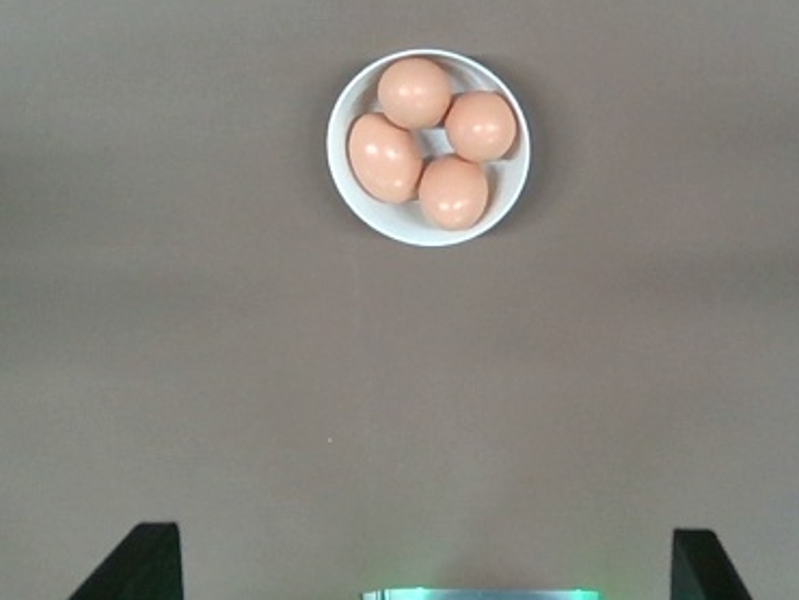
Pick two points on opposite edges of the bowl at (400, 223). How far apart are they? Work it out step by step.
True size ≈ 12.0 cm
Edges: (327, 147), (530, 147)
Apparent size = 530 - 327 = 203 px
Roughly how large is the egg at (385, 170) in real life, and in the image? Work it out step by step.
True size ≈ 4.9 cm
Edges: (385, 119), (385, 201)
Apparent size = 201 - 119 = 82 px
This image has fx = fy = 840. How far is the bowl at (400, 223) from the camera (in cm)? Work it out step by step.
Depth = focal length × true size / apparent size = 840 × 12.0 / 203 = 49.7 cm
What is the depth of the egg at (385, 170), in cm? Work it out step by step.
Depth = focal length × true size / apparent size = 840 × 4.9 / 82 = 50.2 cm
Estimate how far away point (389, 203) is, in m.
0.514
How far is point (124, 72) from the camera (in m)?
0.526
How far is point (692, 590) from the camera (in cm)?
13.0
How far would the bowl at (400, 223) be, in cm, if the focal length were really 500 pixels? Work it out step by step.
Depth = focal length × true size / apparent size = 500 × 12.0 / 203 = 29.6 cm
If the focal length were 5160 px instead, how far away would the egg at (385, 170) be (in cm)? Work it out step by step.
Depth = focal length × true size / apparent size = 5160 × 4.9 / 82 = 308.3 cm
